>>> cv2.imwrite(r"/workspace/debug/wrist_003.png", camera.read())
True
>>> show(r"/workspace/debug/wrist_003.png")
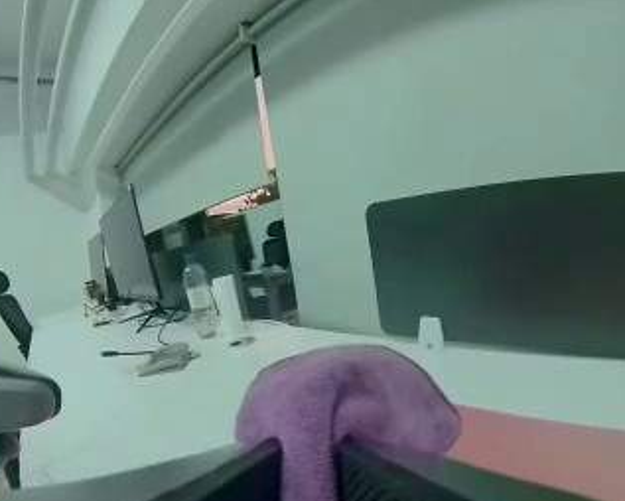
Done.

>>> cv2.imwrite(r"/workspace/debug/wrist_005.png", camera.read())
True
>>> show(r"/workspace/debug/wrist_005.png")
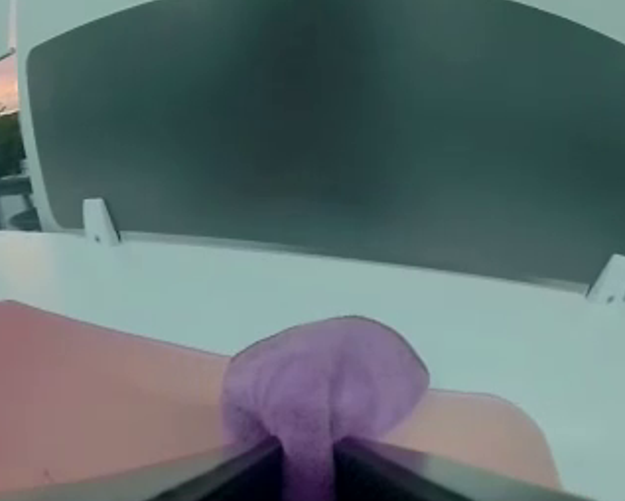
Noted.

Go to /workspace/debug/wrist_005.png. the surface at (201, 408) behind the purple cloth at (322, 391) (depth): 3.1 centimeters
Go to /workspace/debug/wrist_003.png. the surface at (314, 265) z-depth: 97.1 centimeters
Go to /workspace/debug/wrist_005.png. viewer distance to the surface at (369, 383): 10.7 centimeters
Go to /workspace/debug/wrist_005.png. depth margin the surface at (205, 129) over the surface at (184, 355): 9.3 centimeters
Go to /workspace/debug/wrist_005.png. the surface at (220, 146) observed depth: 26.6 centimeters
